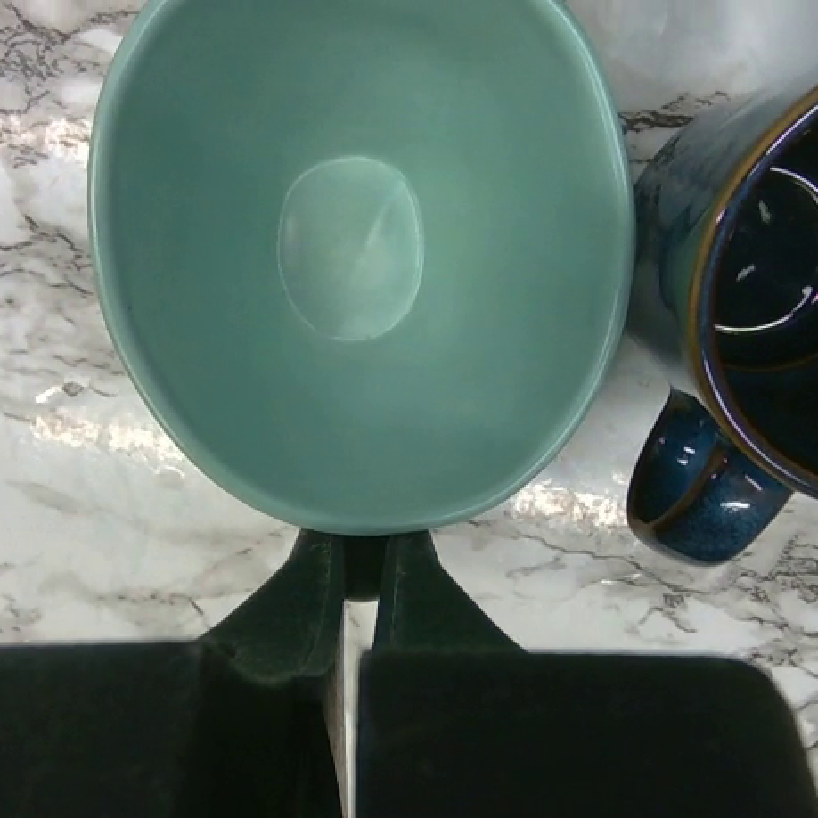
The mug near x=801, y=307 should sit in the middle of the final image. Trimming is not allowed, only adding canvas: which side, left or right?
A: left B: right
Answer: B
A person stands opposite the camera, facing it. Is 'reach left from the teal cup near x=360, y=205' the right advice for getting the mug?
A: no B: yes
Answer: B
